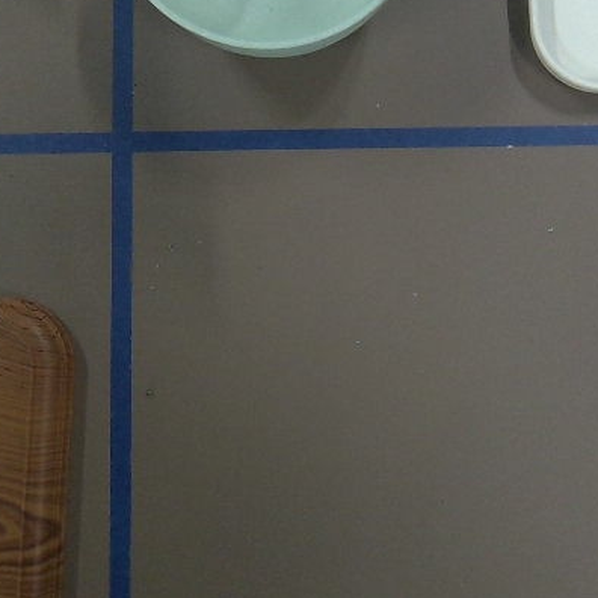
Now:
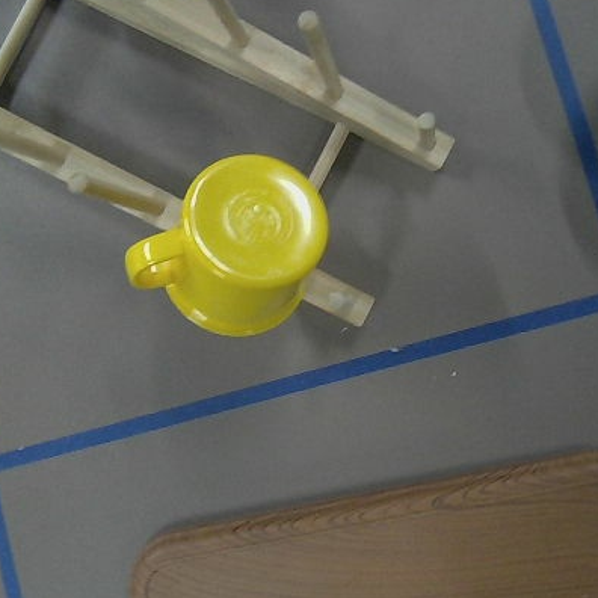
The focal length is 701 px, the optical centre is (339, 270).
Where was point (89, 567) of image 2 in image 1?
out of view
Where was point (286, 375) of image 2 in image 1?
out of view
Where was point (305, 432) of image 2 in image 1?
out of view
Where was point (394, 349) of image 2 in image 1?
out of view
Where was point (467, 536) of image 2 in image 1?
out of view
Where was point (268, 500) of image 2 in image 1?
out of view
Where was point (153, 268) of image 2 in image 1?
out of view
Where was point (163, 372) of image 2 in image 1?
out of view
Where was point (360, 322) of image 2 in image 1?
out of view
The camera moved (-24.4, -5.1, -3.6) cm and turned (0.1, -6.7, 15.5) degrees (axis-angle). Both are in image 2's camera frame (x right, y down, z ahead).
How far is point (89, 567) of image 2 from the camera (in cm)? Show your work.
In image 1: out of view, so can't triangulate
Depth ≈ 42.5 cm
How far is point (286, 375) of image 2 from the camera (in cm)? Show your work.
In image 1: out of view, so can't triangulate
Depth ≈ 41.6 cm
